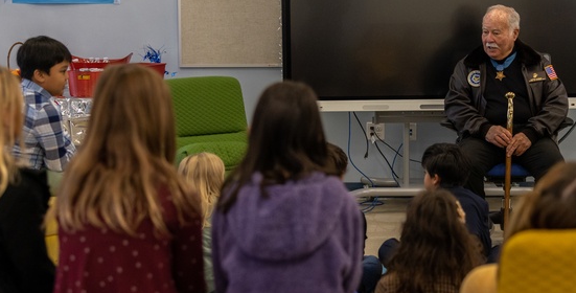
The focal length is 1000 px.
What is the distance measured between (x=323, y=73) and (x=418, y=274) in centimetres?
303

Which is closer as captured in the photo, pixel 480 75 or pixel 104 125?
pixel 104 125

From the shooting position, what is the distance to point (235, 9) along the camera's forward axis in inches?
225

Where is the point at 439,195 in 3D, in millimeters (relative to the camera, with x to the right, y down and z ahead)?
(383, 123, 2513)

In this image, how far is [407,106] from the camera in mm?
5363

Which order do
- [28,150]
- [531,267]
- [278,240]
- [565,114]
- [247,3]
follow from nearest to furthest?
[531,267], [278,240], [28,150], [565,114], [247,3]

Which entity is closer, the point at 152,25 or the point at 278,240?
the point at 278,240

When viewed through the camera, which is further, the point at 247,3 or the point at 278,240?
the point at 247,3

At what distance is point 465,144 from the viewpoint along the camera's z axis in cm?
469

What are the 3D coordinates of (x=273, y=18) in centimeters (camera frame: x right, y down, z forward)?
(-8, -73, 572)

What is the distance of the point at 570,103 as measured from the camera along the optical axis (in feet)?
17.2

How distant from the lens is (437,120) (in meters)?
5.42

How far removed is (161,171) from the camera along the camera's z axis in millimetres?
2091

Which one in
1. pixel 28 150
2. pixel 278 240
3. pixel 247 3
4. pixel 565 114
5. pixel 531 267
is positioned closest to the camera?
pixel 531 267

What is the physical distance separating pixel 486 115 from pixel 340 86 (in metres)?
0.90

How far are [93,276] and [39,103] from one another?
1.84 m

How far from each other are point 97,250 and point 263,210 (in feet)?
1.14

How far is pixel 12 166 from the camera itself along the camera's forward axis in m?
2.25

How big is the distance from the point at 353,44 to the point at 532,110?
1086mm

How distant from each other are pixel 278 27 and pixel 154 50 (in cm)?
75

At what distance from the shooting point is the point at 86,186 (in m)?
2.02

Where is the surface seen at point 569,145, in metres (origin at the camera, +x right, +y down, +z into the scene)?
(1.63, 0.00, 5.78)

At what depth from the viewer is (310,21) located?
17.5 ft
